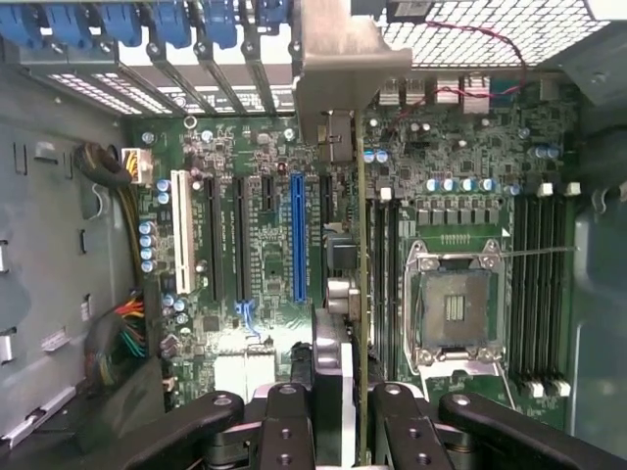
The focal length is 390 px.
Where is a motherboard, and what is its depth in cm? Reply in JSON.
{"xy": [245, 208], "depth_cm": 27.1}
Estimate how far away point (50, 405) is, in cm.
18.6
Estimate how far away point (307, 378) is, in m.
0.121
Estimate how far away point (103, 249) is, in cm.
24.3
